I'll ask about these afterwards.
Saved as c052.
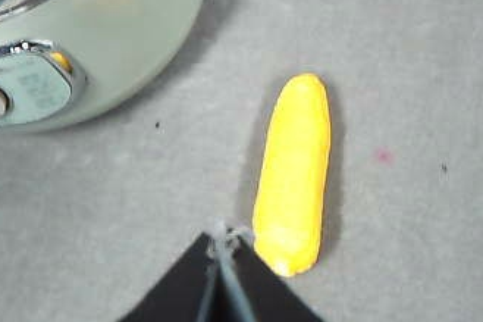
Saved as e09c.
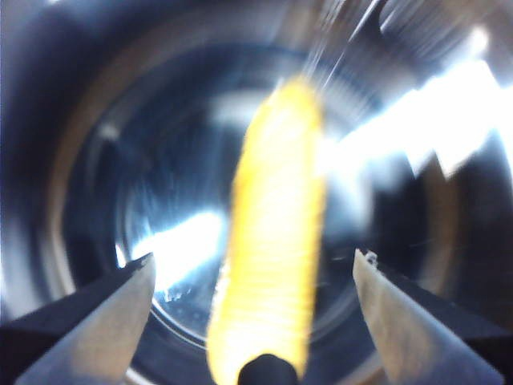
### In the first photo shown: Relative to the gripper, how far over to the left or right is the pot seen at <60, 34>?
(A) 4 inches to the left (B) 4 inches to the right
(A) 4 inches to the left

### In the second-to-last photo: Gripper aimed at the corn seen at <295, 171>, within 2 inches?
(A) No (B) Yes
(A) No

